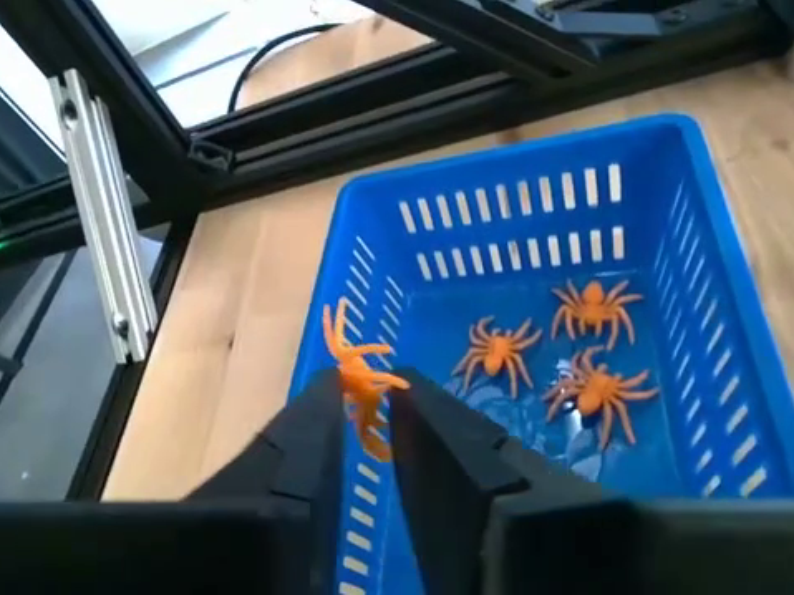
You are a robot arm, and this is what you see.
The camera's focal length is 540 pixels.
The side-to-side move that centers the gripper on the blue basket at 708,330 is nine centimetres to the right.
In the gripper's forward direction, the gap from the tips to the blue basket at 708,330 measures three centimetres.
